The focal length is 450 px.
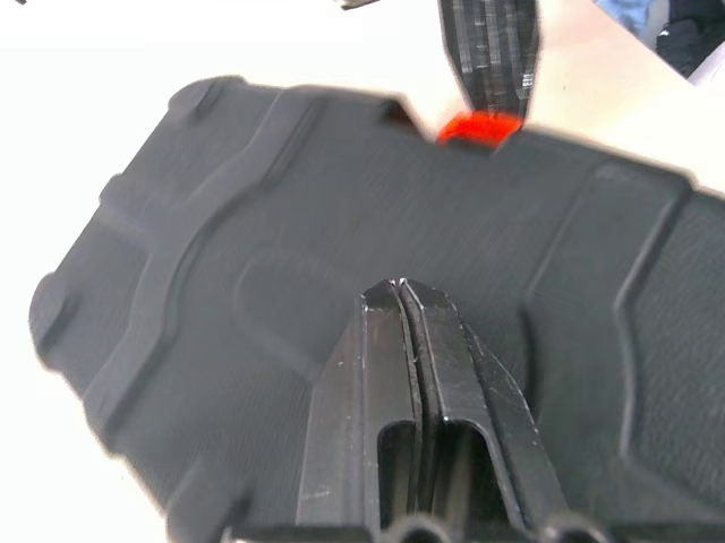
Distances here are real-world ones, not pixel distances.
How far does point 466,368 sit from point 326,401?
0.068 feet

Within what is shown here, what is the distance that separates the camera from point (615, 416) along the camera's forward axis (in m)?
0.083

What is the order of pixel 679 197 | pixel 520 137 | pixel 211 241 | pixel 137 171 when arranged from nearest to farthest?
pixel 679 197
pixel 520 137
pixel 211 241
pixel 137 171

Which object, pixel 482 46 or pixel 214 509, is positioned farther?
pixel 482 46

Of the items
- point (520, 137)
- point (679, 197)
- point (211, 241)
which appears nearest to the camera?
point (679, 197)

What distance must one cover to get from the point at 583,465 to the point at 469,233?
0.179ft

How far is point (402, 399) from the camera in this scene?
0.200 feet

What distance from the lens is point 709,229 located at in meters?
0.091

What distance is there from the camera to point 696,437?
7.9 cm

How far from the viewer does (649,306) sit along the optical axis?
0.090m

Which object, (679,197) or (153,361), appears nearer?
(679,197)

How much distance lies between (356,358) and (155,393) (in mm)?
89

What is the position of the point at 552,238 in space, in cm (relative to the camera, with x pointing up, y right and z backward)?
(0.8, 4.3, -10.1)

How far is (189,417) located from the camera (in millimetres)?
122

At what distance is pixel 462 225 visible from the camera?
111 millimetres

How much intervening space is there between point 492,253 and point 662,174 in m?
0.042

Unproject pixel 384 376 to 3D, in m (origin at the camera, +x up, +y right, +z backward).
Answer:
(-0.014, 0.003, -0.064)

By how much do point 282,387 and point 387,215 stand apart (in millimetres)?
52

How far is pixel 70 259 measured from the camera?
0.175m

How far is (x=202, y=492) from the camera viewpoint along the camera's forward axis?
112 mm

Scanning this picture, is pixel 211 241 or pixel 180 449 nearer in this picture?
pixel 180 449

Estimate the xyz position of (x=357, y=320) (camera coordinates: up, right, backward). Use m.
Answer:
(-0.008, -0.001, -0.075)

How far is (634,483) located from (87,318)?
0.546ft
